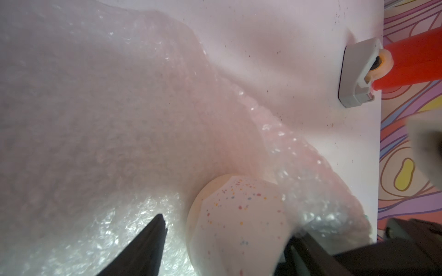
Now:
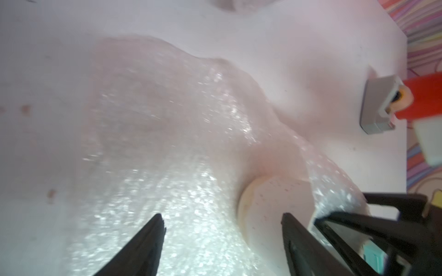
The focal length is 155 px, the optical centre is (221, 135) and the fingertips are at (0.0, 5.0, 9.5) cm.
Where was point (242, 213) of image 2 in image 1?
[188, 236]
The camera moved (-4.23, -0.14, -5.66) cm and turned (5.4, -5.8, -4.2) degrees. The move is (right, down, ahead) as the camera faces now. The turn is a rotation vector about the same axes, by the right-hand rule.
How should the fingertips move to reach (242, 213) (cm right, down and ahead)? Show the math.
Same point in image 1: (188, 236)
Lens distortion: small
Corrected for the turn = (188, 236) rotated by (-5.4, 5.8, 4.2) degrees = (194, 254)
Shift in x = 194 - 242 = -48 px
Pixels from centre = 194 - 221 = -27 px
Depth = (focal length * move right - pixels from centre * move ahead) / shift = (155 * (-4.23) - (-27) * (-5.66)) / (-48) = (-655.65 - 152.82) / (-48) = -808.47 / (-48) = 16.8 cm
Right of the camera ~ 2.3 cm
Down from the camera ~ 8.0 cm
Offset = (right, down, depth) - fingertips = (2.3, 8.0, 16.8) - (0.0, 5.0, 9.5) = (2.3, 3.0, 7.3) cm
Would closing now pinch that exact spot? no
